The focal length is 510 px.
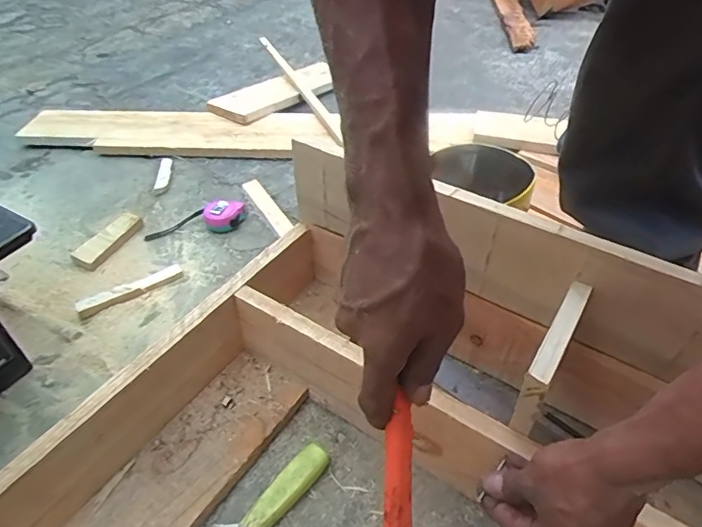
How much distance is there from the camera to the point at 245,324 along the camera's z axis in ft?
1.888

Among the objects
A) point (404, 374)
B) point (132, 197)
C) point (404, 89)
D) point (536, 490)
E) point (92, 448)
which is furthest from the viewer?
point (132, 197)

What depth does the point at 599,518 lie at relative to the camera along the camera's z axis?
1.066ft

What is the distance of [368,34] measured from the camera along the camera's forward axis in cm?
26.2

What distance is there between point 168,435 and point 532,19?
1.492m

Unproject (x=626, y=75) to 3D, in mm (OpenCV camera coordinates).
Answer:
(220, -151, 405)

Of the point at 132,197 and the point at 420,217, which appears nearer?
the point at 420,217

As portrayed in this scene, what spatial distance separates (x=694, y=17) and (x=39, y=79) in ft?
4.323

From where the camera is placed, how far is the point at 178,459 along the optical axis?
1.704 feet

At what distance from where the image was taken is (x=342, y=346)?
50.9cm

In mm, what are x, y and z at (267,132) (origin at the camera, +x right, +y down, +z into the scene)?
(-163, -256, 993)

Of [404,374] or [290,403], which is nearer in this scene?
[404,374]

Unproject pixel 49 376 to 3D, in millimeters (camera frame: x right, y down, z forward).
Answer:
(-364, 136, 612)

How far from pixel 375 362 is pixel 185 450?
32.0 centimetres

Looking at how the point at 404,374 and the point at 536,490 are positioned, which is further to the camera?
the point at 536,490

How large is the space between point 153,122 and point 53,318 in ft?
1.640

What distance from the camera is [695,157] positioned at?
443 mm

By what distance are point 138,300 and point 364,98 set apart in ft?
1.769

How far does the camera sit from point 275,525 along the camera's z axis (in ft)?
1.610

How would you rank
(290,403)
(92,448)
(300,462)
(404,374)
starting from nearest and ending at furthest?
1. (404,374)
2. (92,448)
3. (300,462)
4. (290,403)

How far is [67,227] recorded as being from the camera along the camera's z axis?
2.645 feet

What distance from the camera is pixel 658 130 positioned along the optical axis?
1.408ft

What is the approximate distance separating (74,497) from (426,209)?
1.413 ft
